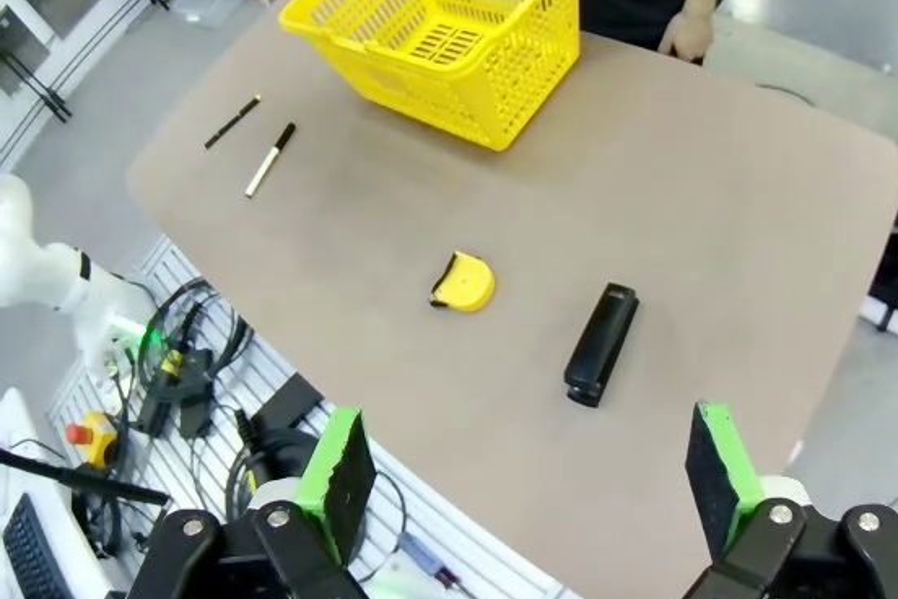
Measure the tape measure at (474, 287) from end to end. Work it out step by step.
Physical size ≈ 6.1 cm
Edges: (441, 276), (494, 294)
Size in pixels = √((494 - 441)² + (294 - 276)²) = 56 px
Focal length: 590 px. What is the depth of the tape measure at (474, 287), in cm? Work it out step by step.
Distance = focal length × physical size / size in pixels = 590 × 6.1 / 56 = 64.3 cm
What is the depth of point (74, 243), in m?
2.38
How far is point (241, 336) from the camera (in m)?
0.87
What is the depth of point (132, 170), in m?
0.97
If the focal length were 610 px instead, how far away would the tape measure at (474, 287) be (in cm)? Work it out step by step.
Distance = focal length × physical size / size in pixels = 610 × 6.1 / 56 = 66.4 cm
